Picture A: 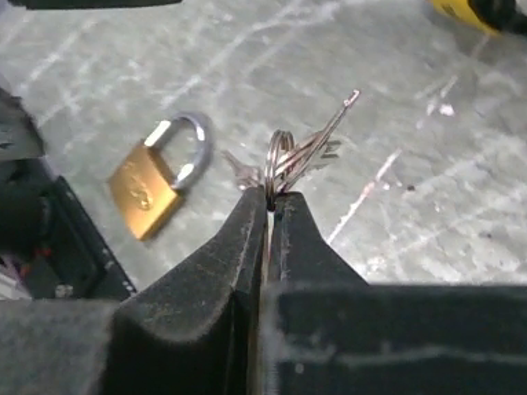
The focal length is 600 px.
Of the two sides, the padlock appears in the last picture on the left.
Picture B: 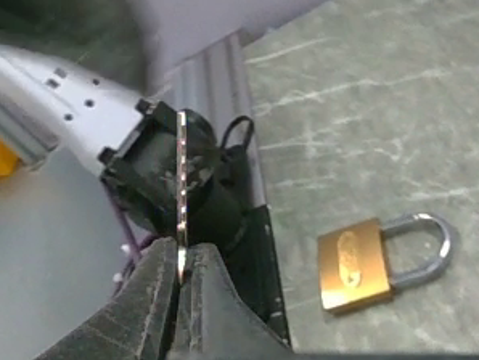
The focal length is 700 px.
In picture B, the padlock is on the right.
